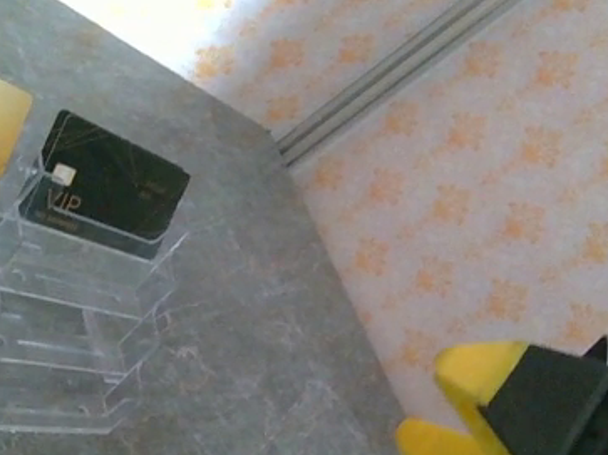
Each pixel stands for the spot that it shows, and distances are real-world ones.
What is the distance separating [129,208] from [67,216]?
3.6 cm

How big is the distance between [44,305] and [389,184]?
576 millimetres

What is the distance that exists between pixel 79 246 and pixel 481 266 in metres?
0.561

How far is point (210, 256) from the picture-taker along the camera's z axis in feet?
1.923

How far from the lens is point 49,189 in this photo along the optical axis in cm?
31.5

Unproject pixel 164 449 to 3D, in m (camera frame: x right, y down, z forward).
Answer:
(-0.086, 0.137, 0.396)

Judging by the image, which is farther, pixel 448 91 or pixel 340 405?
pixel 448 91

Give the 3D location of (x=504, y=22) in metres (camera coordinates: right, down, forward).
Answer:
(0.251, -0.255, 0.851)

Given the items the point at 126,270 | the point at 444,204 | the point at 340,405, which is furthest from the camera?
the point at 444,204

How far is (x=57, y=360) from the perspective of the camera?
36.7cm

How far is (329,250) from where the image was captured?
90.4cm

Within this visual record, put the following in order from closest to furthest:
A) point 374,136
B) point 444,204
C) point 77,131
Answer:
1. point 77,131
2. point 444,204
3. point 374,136

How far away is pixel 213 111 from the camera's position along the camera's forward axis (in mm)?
801

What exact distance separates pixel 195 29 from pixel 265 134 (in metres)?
0.202

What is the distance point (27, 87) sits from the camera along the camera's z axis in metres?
0.506

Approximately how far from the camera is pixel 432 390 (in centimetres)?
78.3

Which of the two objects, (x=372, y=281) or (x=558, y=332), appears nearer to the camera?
(x=558, y=332)

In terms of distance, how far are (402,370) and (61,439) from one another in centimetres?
53.9

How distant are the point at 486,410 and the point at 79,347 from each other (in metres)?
0.248

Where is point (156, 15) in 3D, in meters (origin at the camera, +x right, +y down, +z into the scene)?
(-0.152, -0.217, 0.703)

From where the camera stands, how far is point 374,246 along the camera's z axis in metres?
0.872

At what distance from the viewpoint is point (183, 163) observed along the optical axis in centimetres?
64.9

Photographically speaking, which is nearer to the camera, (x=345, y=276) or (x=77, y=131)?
(x=77, y=131)
